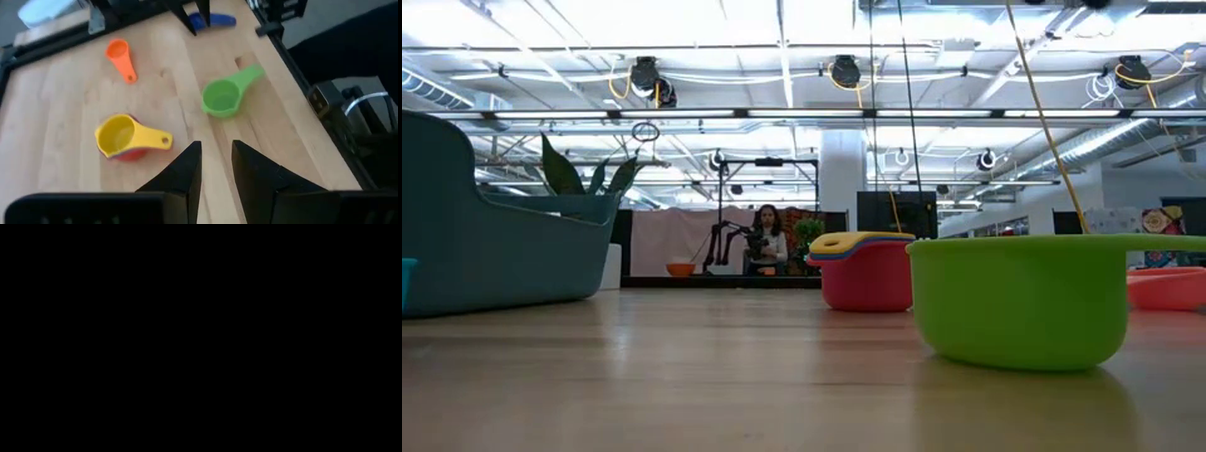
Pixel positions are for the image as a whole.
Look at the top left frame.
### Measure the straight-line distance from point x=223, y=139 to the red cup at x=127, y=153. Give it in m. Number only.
0.17

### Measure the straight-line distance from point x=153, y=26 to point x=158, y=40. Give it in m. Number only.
0.06

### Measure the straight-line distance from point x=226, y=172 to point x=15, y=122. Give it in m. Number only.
0.55

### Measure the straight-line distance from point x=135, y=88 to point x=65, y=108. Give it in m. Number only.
0.19

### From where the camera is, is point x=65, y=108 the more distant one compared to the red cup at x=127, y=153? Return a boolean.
True

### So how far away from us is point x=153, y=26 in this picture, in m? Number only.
0.56

